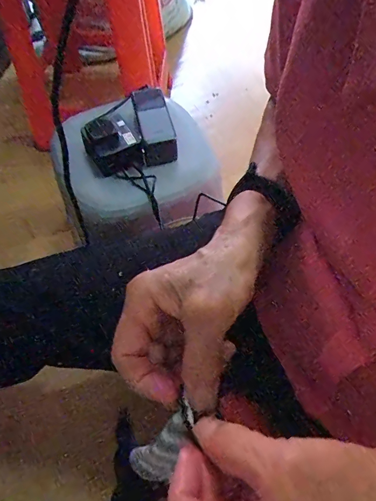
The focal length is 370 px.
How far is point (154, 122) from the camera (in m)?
0.576
